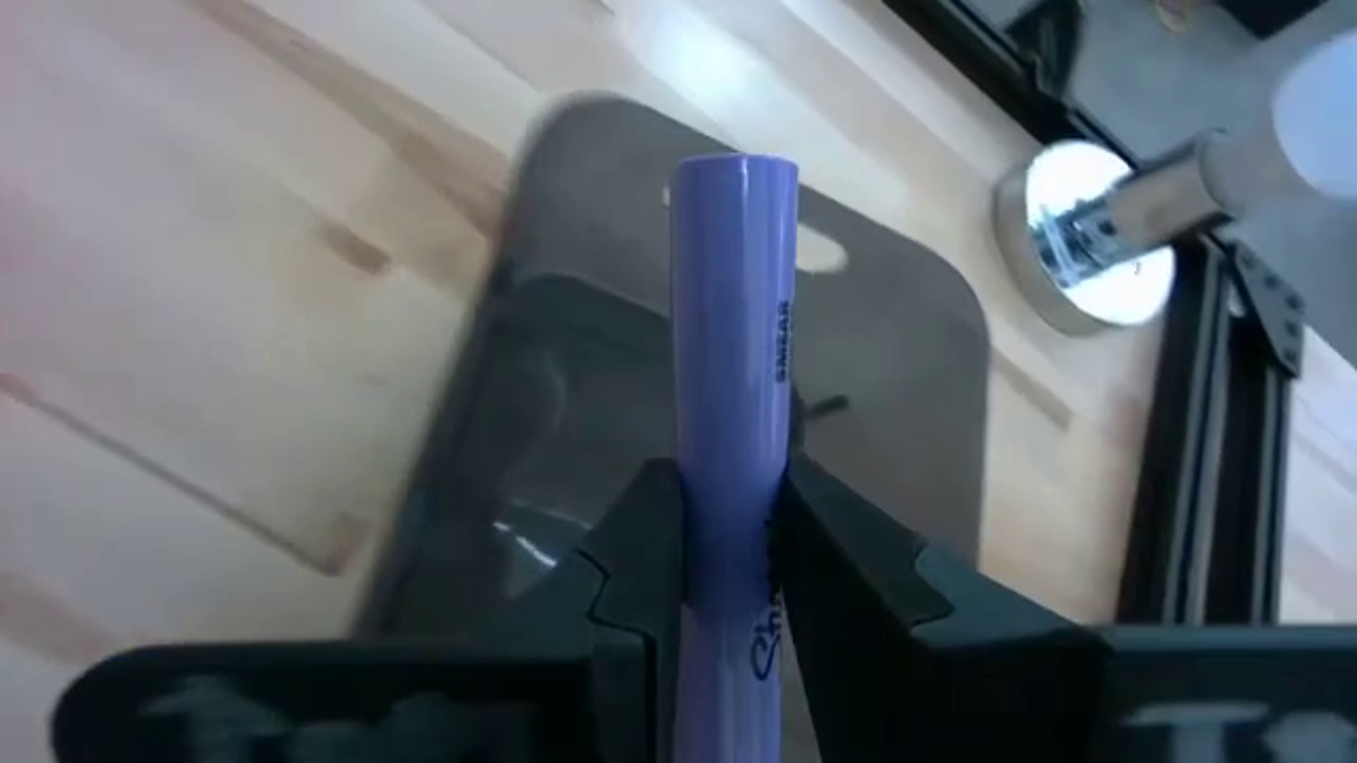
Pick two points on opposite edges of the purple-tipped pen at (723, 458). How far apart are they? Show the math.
Real span: about 1.5 cm
Endpoints: (679, 458), (785, 458)
Span in pixels = 785 - 679 = 106 px
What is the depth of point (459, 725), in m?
0.037
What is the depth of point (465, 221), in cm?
23.1
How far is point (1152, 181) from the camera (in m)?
0.300
